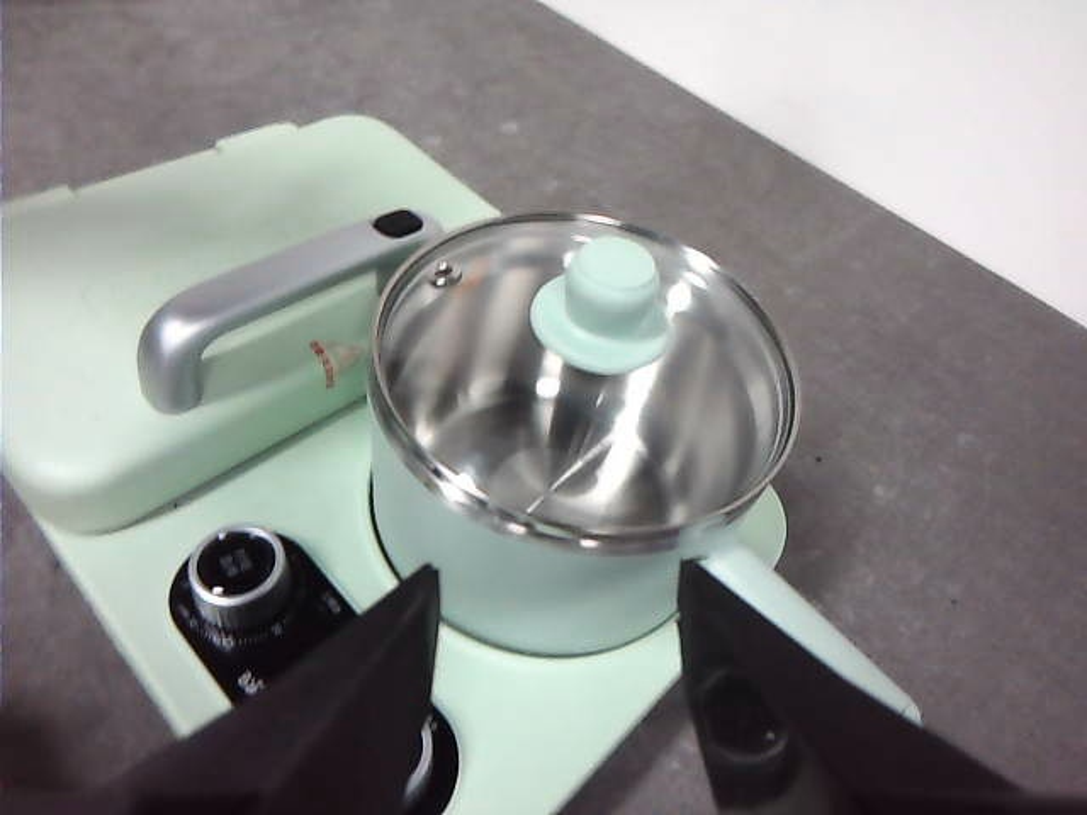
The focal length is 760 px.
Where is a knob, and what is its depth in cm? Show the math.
Location: (240, 573)
Endpoints: (229, 527), (250, 628)
Span in the image = sqrt((250 - 229)^2 + (628 - 527)^2) = 103 px
Actual span ≈ 3.8 cm
Distance from the camera = focal length * actual span / span in the image = 760 * 3.8 / 103 = 28.0 cm
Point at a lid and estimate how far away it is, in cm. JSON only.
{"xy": [651, 408], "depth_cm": 32.2}
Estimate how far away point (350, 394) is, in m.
0.351
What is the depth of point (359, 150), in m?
0.437
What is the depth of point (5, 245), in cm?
34.3
